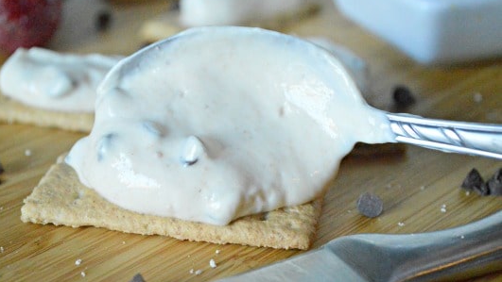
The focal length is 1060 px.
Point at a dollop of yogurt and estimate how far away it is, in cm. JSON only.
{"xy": [222, 125], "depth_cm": 22.6}
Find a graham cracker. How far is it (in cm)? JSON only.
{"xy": [112, 217], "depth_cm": 22.5}
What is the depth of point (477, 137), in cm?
20.8
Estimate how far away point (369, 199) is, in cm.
22.9
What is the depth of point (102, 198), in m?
0.229
